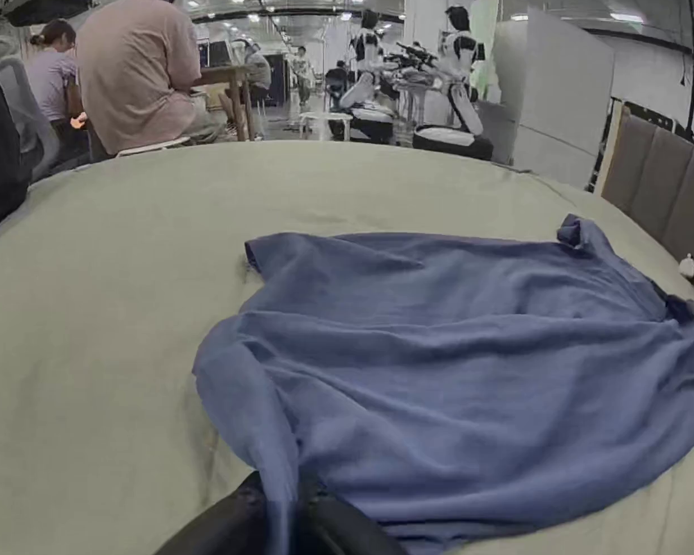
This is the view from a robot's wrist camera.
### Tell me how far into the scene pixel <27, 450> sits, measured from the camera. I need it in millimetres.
102

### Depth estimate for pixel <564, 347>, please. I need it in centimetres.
21.4

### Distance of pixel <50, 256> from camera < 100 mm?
no

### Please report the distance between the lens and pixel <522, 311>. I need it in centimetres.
26.1

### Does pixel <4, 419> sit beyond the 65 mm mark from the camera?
yes

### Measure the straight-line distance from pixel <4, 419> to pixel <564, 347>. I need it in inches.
16.4

